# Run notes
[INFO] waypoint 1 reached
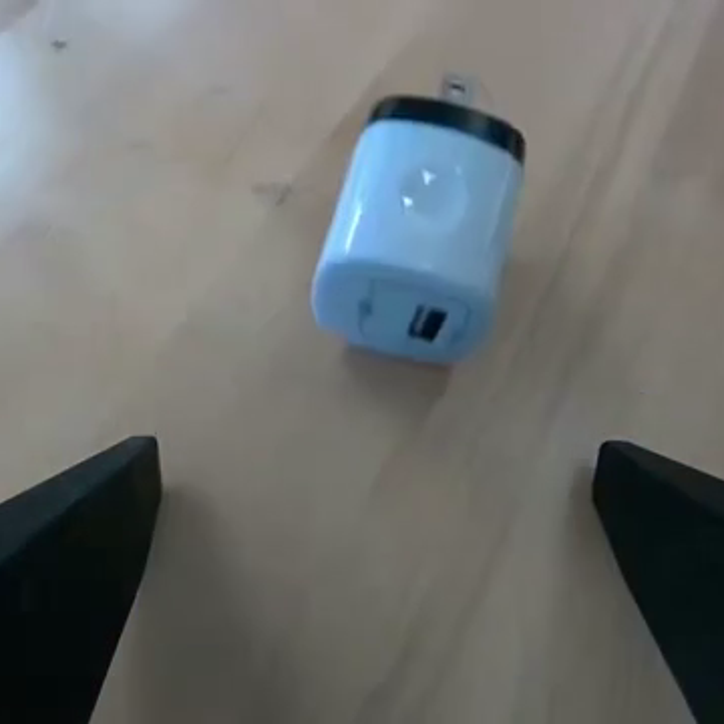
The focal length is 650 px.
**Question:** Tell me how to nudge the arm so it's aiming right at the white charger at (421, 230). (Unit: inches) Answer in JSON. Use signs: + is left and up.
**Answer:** {"left_in": -0.3, "up_in": 1.6}

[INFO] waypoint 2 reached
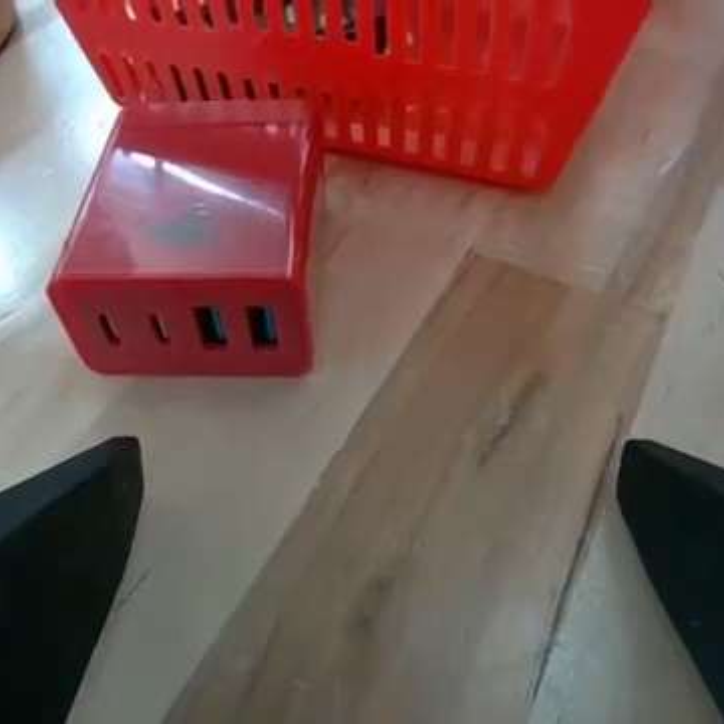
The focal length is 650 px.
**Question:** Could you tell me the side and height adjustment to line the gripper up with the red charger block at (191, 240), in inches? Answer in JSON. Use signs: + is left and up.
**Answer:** {"left_in": 1.2, "up_in": 1.5}

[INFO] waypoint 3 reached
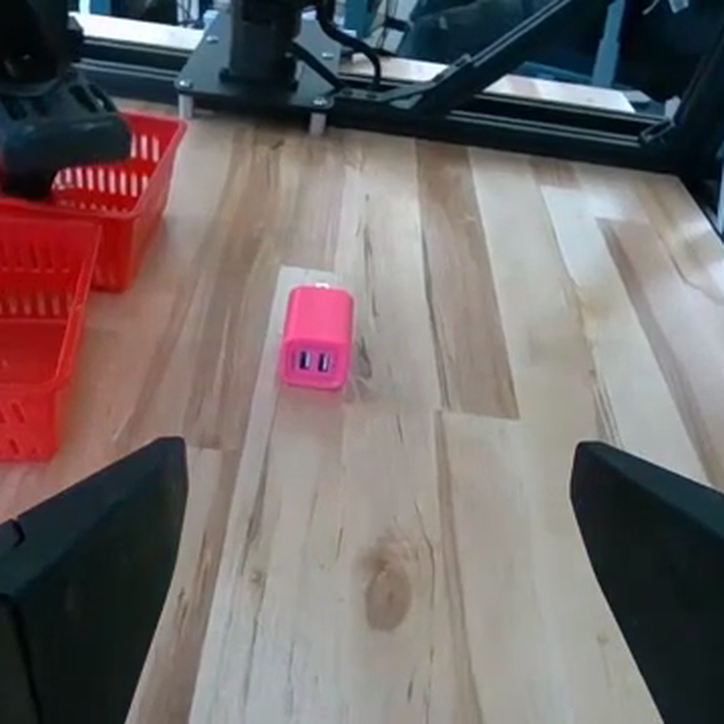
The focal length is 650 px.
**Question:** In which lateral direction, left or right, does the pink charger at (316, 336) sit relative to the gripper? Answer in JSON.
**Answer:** {"result": "left"}

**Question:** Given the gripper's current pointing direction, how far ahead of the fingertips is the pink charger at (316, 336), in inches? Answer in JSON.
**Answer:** {"result_in": 7.7}

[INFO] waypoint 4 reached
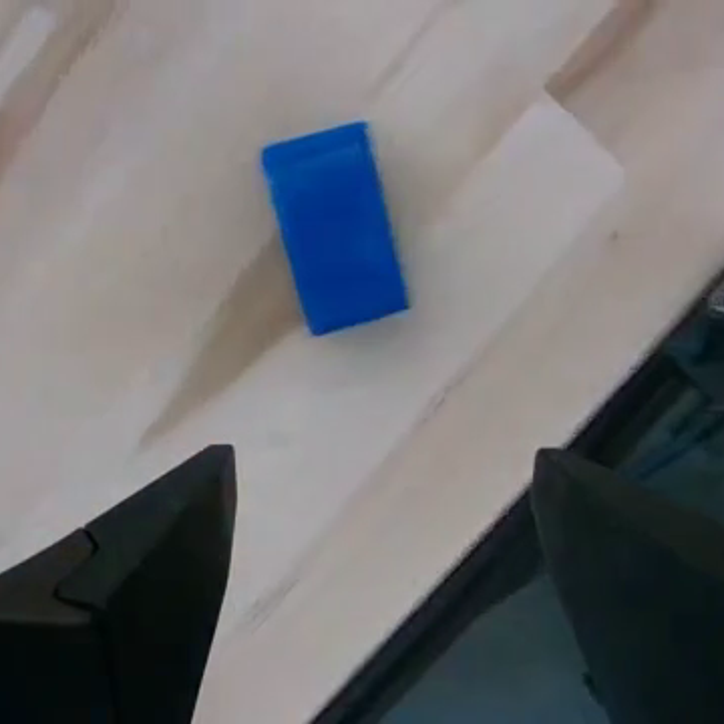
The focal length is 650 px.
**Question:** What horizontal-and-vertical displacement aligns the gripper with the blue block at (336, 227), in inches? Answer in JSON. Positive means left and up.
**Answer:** {"left_in": 0.2, "up_in": 1.0}

